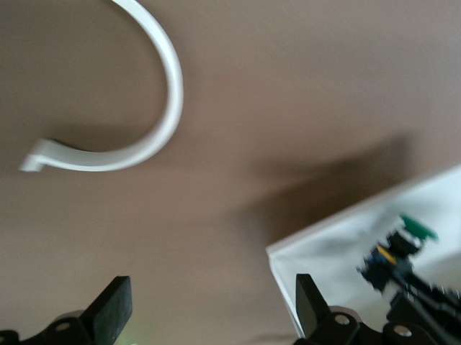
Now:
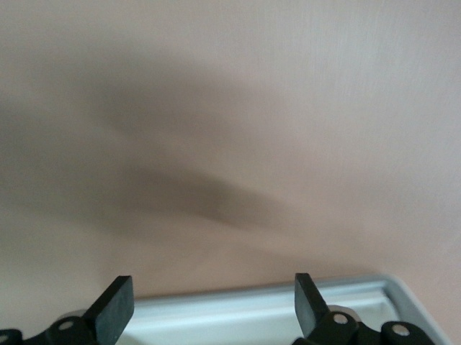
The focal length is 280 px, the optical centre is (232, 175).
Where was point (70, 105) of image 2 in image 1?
[259, 178]
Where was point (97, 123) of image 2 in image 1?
[274, 182]
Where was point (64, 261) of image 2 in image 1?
[251, 258]
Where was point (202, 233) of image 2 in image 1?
[331, 215]
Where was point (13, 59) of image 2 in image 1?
[227, 166]
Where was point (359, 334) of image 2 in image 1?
on the gripper
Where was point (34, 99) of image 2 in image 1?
[238, 182]
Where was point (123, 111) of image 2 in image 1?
[289, 171]
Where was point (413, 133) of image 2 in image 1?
[443, 129]
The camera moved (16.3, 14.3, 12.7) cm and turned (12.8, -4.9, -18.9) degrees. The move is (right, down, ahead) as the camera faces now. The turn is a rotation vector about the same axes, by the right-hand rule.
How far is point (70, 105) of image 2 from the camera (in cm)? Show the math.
Same point in image 1: (259, 178)
Lens distortion: small
With the camera's turn undone = (259, 178) rotated by (-12.8, 4.9, 18.9) degrees = (271, 254)
Parallax in x = 271 - 70 = 201 px
Pixels from centre = 271 - 232 = 39 px
Depth = (focal length * move right - pixels from centre * move ahead) / parallax = (280 * 16.3 - 39 * 12.7) / 201 = (4564 - 495.3) / 201 = 4068.7 / 201 = 20.2 cm
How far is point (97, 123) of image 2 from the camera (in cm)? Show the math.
Same point in image 1: (274, 182)
Lens distortion: small
With the camera's turn undone = (274, 182) rotated by (-12.8, 4.9, 18.9) degrees = (285, 264)
Parallax in x = 285 - 97 = 188 px
Pixels from centre = 285 - 232 = 53 px
Depth = (focal length * move right - pixels from centre * move ahead) / parallax = (280 * 16.3 - 53 * 12.7) / 188 = (4564 - 673.1) / 188 = 3890.9 / 188 = 20.7 cm
